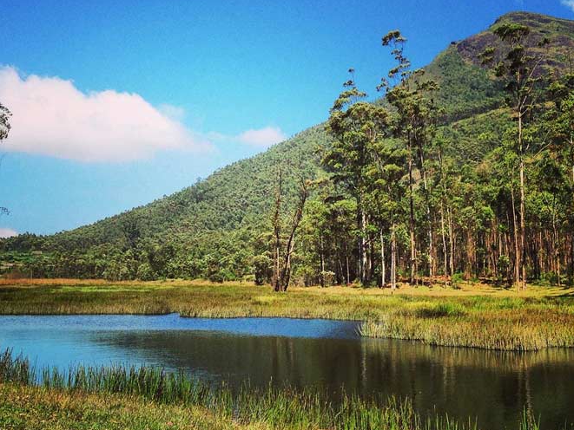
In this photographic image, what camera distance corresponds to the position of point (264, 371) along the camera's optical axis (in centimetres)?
1829

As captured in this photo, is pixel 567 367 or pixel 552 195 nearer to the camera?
pixel 567 367

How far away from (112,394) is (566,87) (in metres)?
59.1

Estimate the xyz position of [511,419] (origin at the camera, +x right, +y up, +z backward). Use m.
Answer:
(5.66, -5.16, -12.66)

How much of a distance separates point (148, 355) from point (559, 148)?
45.2 metres

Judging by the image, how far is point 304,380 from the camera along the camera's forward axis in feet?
55.8

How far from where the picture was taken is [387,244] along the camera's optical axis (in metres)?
63.7

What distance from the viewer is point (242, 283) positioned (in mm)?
74897

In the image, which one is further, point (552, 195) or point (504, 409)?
point (552, 195)

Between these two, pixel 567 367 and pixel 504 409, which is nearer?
pixel 504 409

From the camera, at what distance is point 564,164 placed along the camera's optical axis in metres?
54.9

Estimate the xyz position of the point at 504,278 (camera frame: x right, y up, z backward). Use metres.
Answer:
(24.50, -7.17, -56.21)

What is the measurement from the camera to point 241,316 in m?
35.6

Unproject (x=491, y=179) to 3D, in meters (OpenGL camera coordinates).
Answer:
(25.77, 4.44, -63.07)

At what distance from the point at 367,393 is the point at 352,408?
204cm

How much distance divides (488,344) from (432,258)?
34.8 m

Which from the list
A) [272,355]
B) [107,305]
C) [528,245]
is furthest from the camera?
[528,245]

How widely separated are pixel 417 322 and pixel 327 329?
5544 millimetres

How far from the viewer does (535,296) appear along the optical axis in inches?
1483

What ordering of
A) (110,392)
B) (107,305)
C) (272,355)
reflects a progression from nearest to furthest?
(110,392), (272,355), (107,305)

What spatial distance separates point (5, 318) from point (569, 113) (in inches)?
1861

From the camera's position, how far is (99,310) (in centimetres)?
3780

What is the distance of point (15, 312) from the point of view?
3663cm
